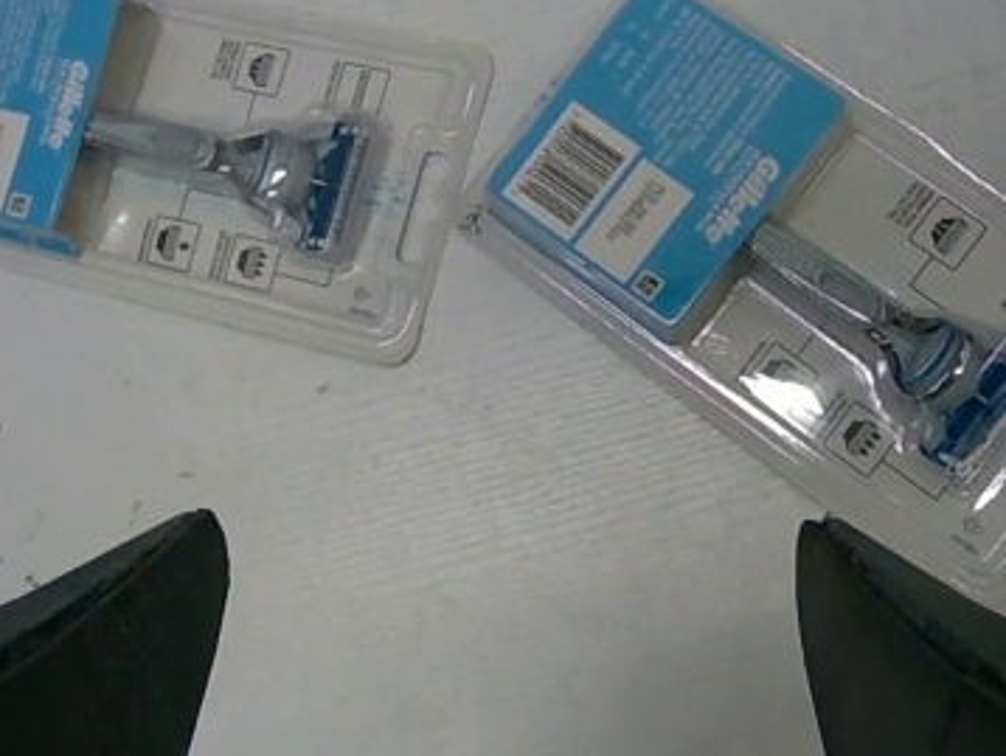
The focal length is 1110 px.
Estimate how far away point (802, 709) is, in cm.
30.7
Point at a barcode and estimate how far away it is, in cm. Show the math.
Position in the image: (585, 155)
Edges: (539, 215), (606, 128)
Span in the image = √((606 - 539)² + (215 - 128)²) = 110 px
Physical span ≈ 3.1 cm
Depth = focal length · physical span / span in the image = 1110 · 3.1 / 110 = 31.3 cm
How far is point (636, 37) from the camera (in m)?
0.313
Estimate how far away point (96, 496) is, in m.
0.349
